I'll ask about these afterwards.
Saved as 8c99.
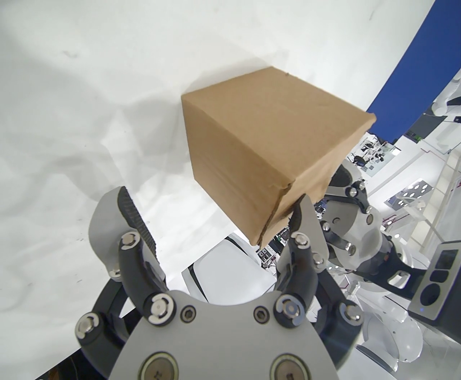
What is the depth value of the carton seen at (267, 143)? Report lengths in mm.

Looks like 79 mm.

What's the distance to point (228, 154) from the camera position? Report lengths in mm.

I'd say 92 mm.

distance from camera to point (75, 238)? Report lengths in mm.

About 118 mm.

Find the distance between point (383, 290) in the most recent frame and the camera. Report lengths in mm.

It's roughly 197 mm from the lens.

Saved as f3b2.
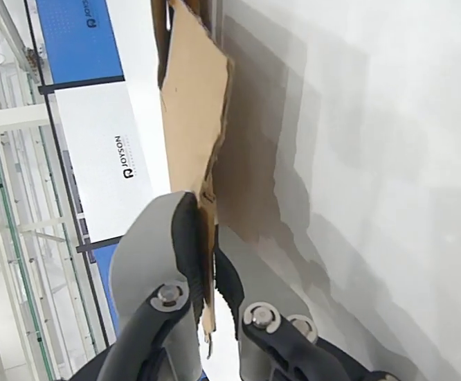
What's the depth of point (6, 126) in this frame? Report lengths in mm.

2903 mm from the camera.

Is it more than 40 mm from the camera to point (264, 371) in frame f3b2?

Yes.

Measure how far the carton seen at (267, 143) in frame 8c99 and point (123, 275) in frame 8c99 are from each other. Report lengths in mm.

Straight line: 83 mm.

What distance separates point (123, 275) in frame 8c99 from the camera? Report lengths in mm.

Somewhere near 67 mm.

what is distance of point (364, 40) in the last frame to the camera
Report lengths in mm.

Roughly 71 mm.

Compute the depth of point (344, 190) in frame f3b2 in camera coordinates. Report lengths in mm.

Approximately 84 mm.

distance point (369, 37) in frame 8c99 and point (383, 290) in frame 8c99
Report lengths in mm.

Around 312 mm.

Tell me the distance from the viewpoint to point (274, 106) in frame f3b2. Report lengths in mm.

Somewhere near 111 mm.

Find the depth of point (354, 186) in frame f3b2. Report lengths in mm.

The depth is 81 mm.

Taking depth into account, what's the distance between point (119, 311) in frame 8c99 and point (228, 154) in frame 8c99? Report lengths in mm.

94 mm or so.

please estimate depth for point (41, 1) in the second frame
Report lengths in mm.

Roughly 3047 mm from the viewpoint.

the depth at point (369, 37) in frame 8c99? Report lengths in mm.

Roughly 187 mm.

